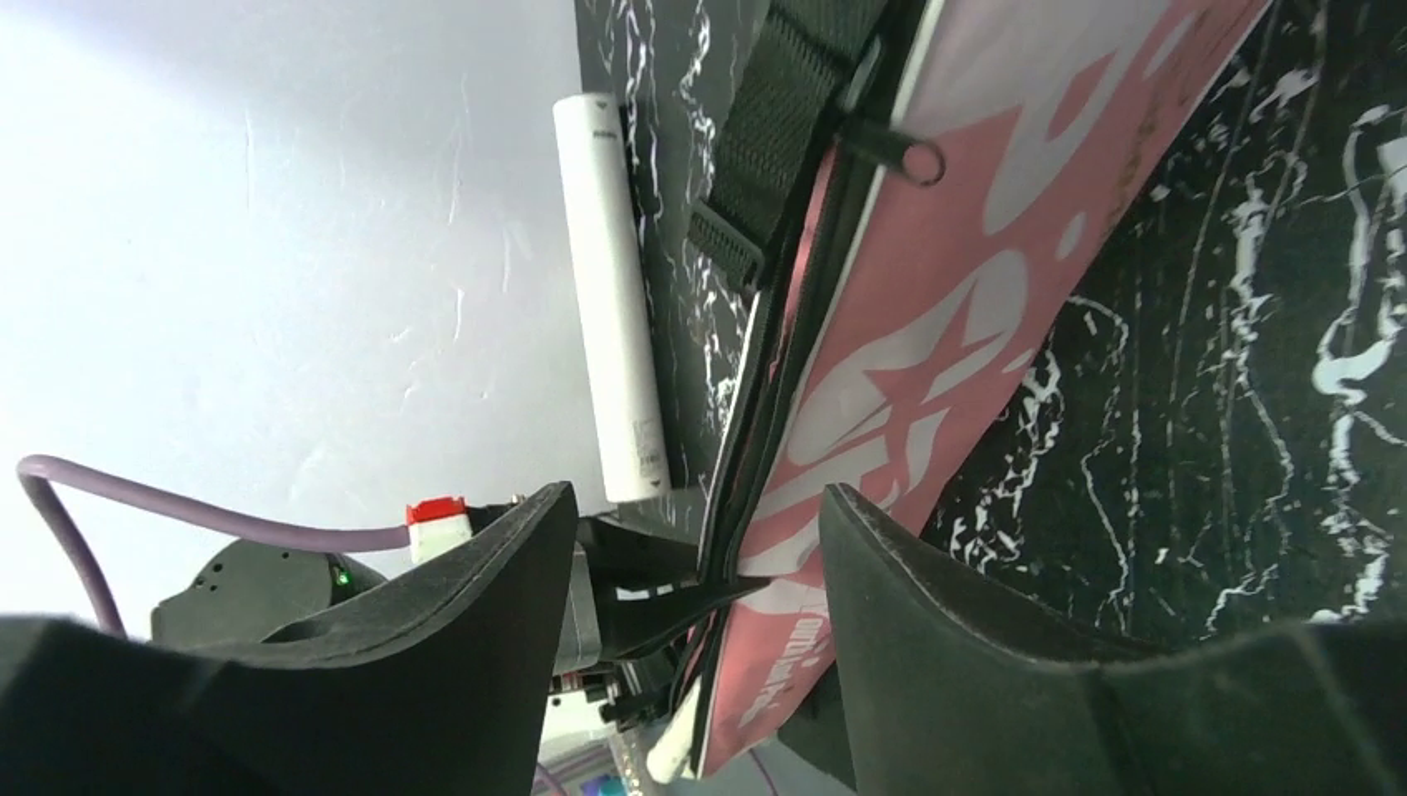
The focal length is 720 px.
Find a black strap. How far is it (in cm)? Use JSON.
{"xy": [813, 40], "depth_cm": 15.9}
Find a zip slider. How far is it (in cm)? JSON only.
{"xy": [911, 156], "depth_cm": 18.0}
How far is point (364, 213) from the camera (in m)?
0.739
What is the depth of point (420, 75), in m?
0.755
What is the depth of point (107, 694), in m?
0.037
